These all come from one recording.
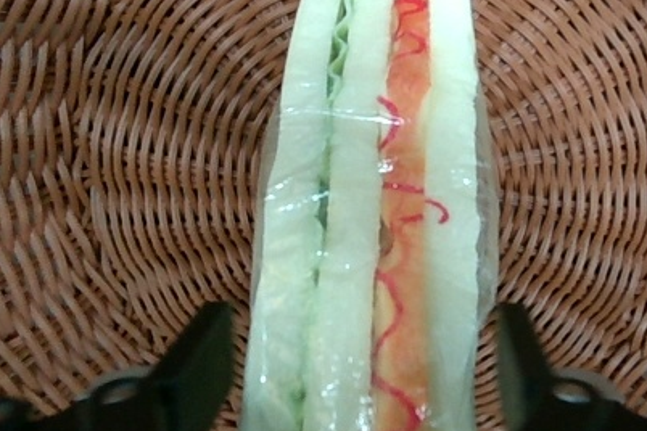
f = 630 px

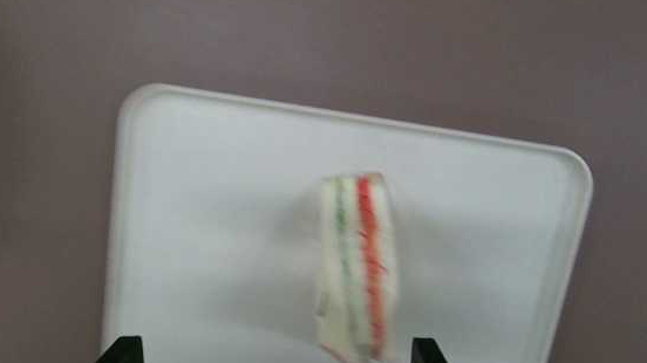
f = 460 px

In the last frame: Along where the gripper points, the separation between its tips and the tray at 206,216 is 21.3 cm.
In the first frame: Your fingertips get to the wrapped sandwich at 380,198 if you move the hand 0.4 cm to the right, 4.0 cm up and 1.7 cm back.
